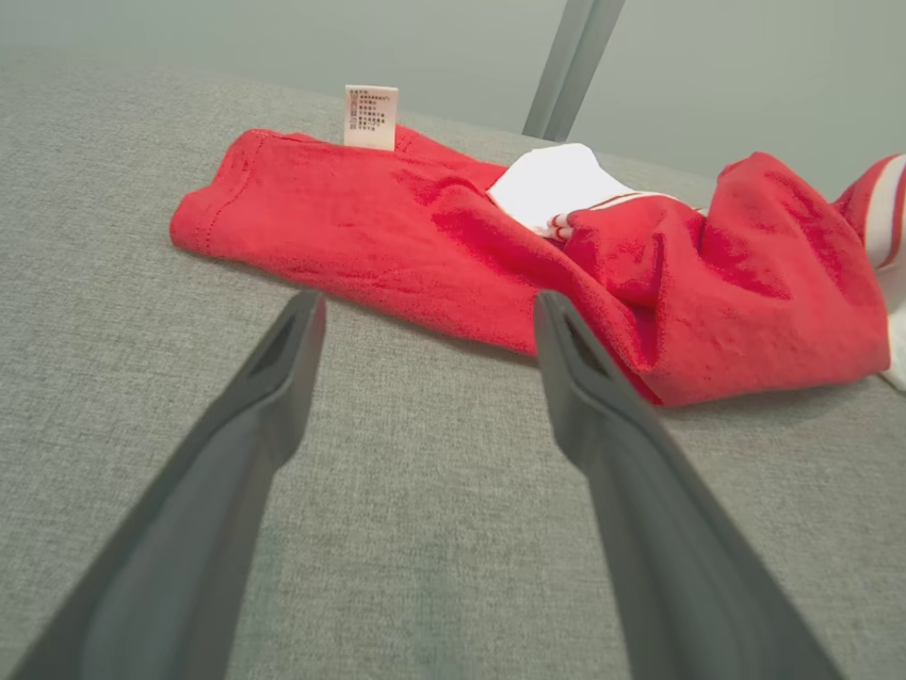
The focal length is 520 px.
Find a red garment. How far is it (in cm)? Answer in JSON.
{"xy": [728, 300], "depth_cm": 18.6}
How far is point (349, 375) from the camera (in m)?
0.19
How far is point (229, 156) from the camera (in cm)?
25.5
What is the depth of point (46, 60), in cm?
35.8
